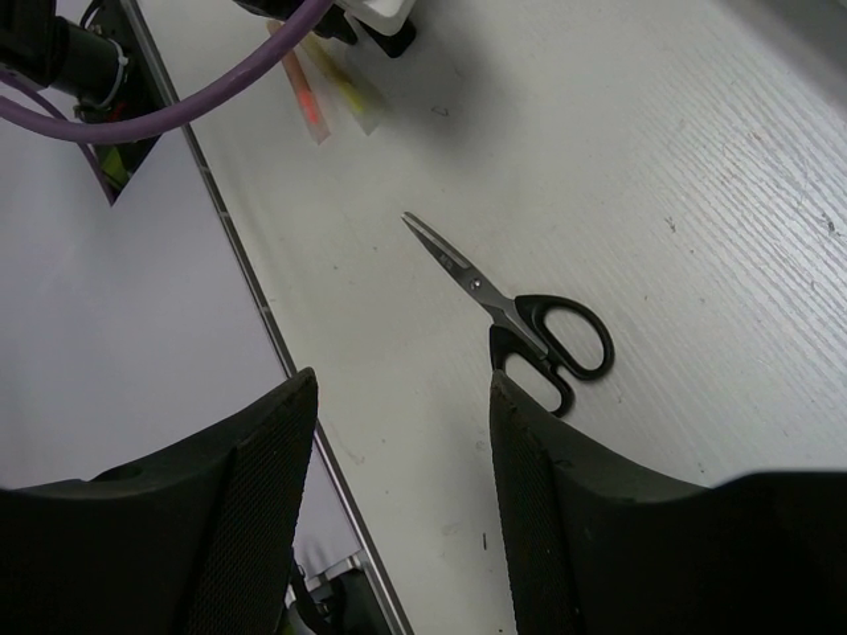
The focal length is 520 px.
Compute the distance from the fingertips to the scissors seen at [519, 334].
Distance is 14.5 cm.
